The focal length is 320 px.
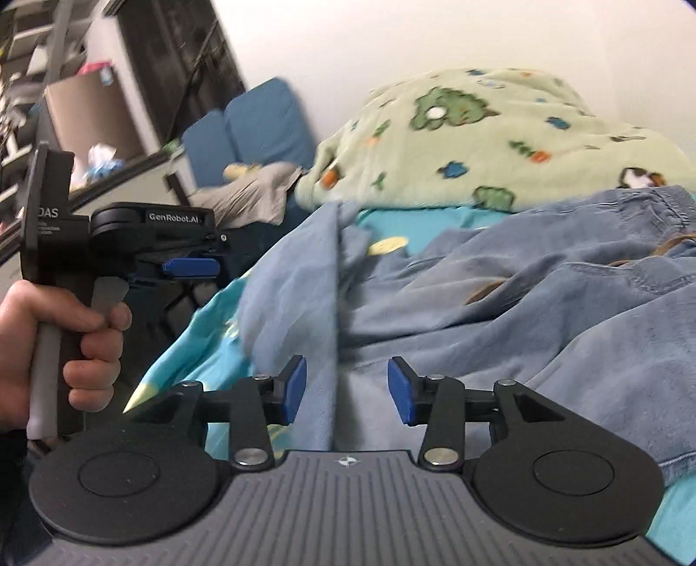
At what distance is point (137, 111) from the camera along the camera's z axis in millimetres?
1511

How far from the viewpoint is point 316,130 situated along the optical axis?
123.5 cm

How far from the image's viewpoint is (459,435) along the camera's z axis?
0.064 meters

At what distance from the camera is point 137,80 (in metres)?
1.434

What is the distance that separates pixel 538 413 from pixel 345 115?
1.293 meters

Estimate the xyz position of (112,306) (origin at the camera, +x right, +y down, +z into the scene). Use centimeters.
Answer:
(-15.3, 1.4, 16.8)

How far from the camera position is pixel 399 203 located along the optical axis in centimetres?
60.4

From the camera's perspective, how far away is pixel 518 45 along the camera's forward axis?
776 mm

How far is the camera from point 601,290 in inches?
7.69

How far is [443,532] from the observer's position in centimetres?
3.7

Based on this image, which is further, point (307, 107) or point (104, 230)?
point (307, 107)

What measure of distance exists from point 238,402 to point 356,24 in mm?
1311

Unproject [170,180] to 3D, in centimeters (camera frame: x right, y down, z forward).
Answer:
(-48.7, -28.3, 75.3)

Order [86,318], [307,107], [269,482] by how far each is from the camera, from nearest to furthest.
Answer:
1. [269,482]
2. [86,318]
3. [307,107]

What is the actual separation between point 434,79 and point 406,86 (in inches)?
3.12

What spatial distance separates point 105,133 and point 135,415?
206.7 cm

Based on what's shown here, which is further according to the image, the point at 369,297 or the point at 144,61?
the point at 144,61
